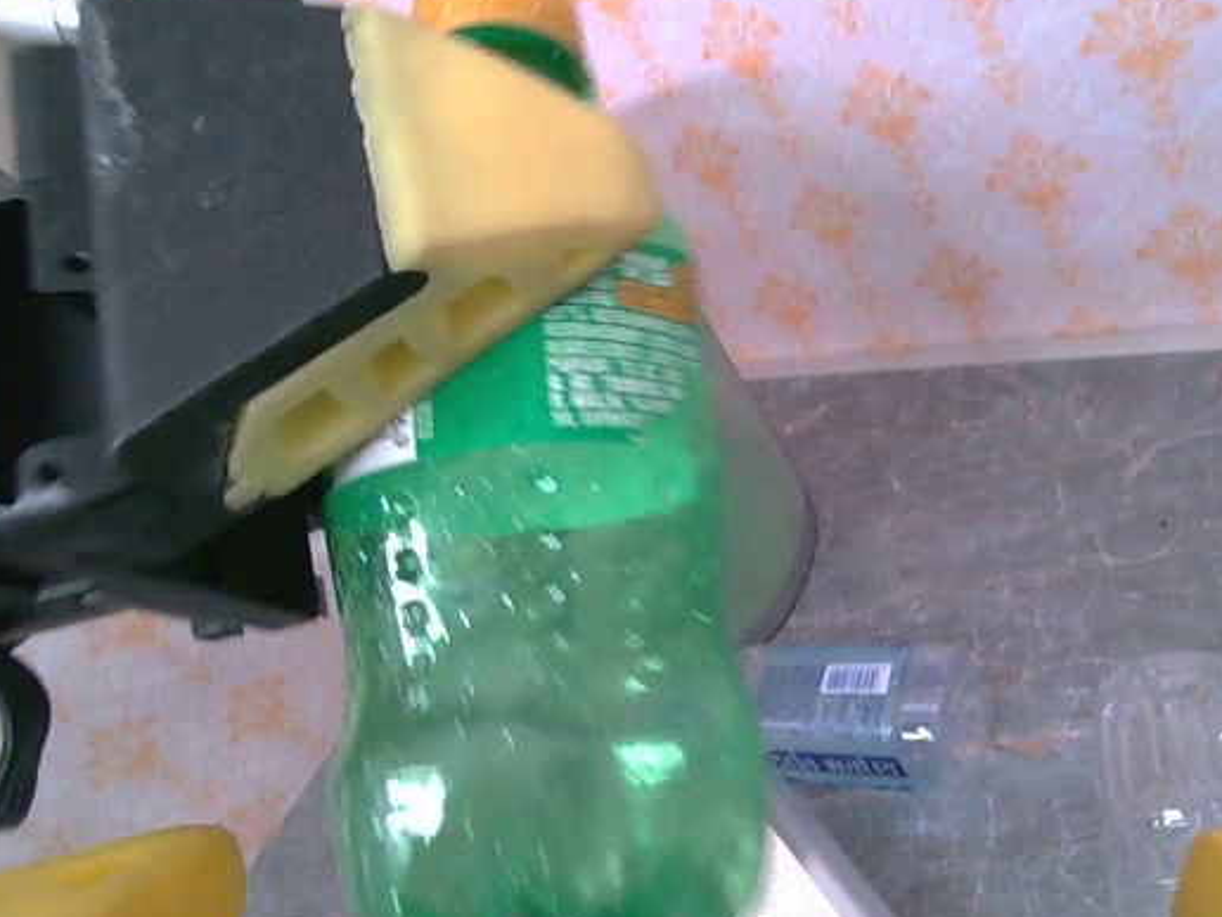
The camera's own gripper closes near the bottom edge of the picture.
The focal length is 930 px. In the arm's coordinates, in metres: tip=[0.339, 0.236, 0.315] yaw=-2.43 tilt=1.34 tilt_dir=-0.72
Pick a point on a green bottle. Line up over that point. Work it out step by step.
Green bottle: at (550, 764)
Spot straight below the gripper: below the picture
Offset right in the picture ≈ -0.024 m
Offset up in the picture ≈ 0.022 m
Picture right, in the arm's axes = (cos(yaw), sin(yaw)) = (cos(-2.43), sin(-2.43)) = (-0.757, -0.653)
Picture up, in the arm's axes = (-sin(yaw), cos(yaw)) = (0.653, -0.757)
Move = offset right × picture right + offset up × picture up = -0.024 × (-0.757, -0.653) + 0.022 × (0.653, -0.757) = (0.033, -0.001) m
Target = tip + move = (0.339, 0.236) + (0.033, -0.001) = (0.372, 0.235) m
Length of the move = √(0.033² + (-0.001)²) = 0.033 m
Lined up already (within 0.02 m)? 0.033 ≥ 0.02, so no
